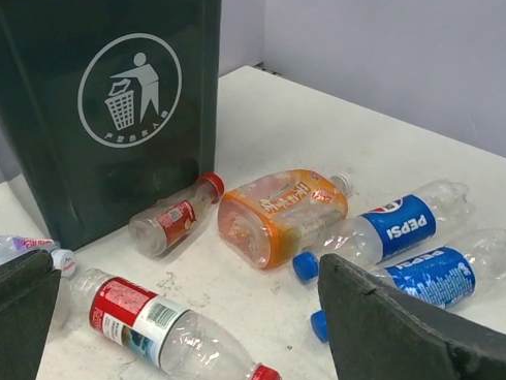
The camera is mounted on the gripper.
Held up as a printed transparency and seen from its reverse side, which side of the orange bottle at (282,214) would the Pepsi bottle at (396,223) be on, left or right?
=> Left.
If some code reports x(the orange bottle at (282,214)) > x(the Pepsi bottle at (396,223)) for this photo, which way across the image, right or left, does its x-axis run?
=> Left.
